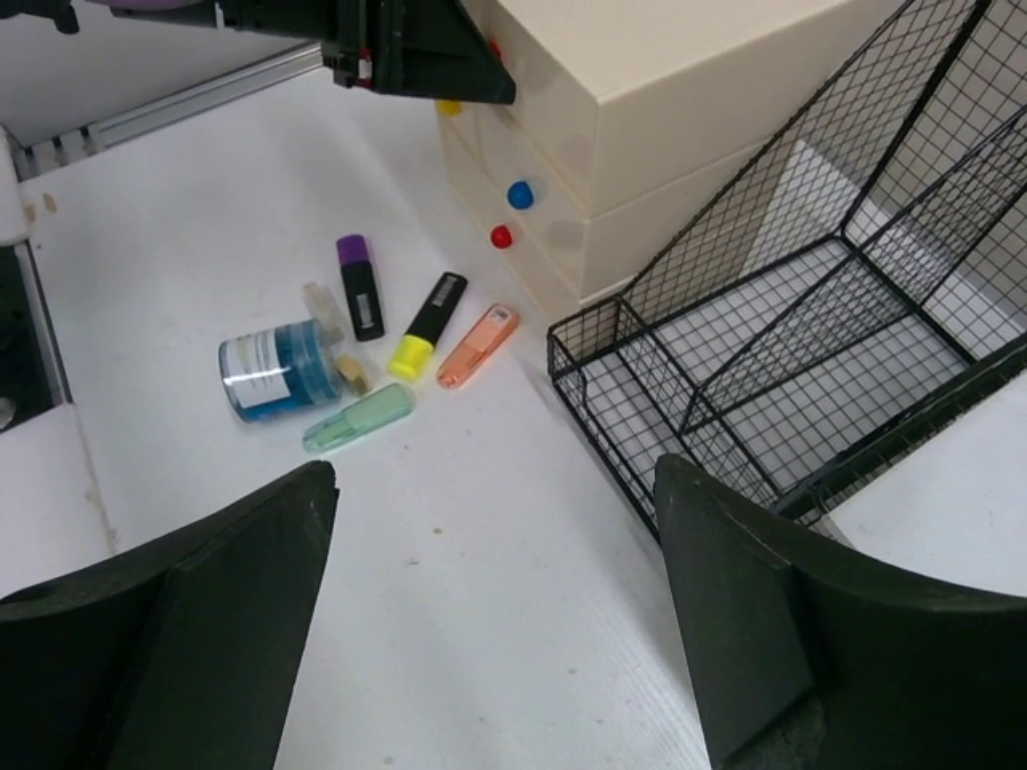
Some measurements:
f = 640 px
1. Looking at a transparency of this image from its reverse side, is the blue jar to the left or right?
Right.
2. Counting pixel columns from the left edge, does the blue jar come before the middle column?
Yes.
